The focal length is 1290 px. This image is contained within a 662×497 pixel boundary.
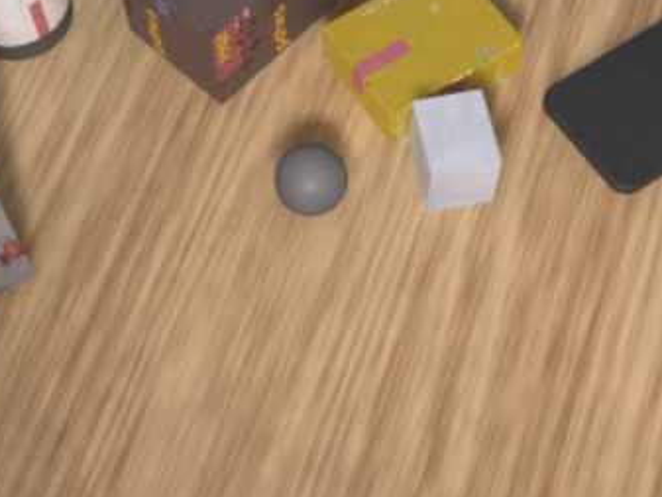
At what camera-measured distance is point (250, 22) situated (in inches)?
27.52

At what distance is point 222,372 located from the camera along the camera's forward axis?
26.22 inches

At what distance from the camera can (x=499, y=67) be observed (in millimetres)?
727

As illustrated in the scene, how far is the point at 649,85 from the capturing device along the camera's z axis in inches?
28.77

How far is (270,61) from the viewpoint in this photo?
0.748 m

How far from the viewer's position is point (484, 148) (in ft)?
2.213
